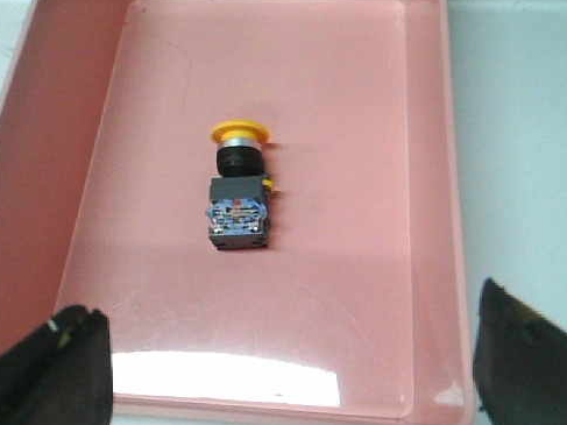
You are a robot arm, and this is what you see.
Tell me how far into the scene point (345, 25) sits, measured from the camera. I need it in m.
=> Somewhere near 0.425 metres.
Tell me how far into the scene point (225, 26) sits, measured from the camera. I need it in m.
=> Somewhere near 0.433 metres.
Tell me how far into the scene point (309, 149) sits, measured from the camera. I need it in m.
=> Somewhere near 0.388 metres.
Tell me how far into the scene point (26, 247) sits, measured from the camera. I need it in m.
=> Somewhere near 0.325 metres.
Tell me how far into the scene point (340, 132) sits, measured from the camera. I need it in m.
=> Somewhere near 0.391 metres.
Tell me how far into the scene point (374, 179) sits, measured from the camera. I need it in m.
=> Somewhere near 0.376 metres.
